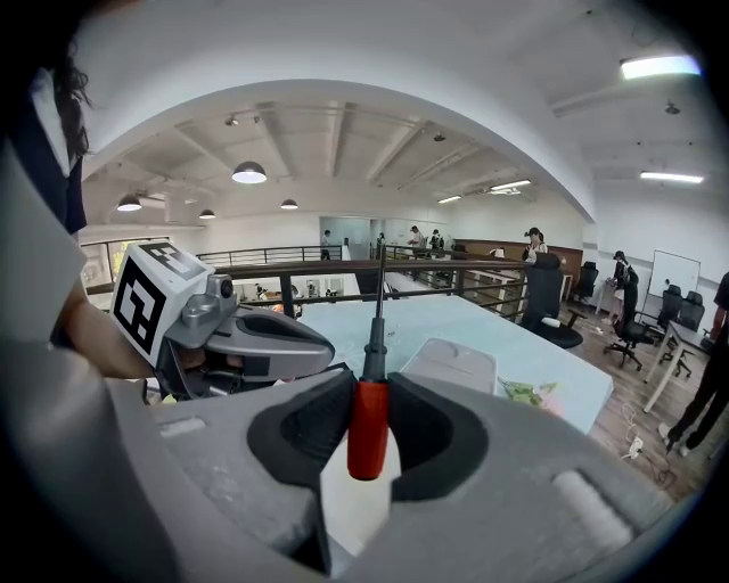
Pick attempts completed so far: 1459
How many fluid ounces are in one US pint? There are 16 US fluid ounces in one US pint.
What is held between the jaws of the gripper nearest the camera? A screwdriver with a red handle
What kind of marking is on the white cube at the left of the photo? It has a black-and-white square marker pattern, like a simple pixelated code.
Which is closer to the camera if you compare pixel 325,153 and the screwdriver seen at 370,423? The screwdriver seen at 370,423
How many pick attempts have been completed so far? 1459 pick attempts
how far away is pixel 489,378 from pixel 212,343 Around 0.47 meters
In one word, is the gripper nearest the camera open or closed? Closed
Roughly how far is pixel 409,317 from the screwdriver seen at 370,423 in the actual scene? Around 0.76 meters
